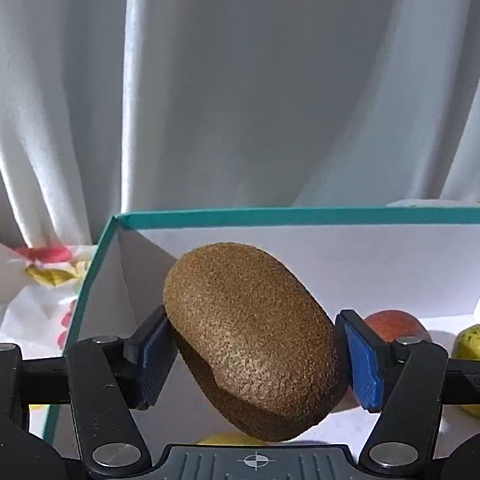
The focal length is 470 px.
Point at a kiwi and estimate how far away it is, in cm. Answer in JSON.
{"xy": [261, 350], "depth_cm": 11.2}
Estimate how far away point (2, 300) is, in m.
0.345
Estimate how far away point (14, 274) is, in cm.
35.5
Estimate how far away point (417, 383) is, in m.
0.081
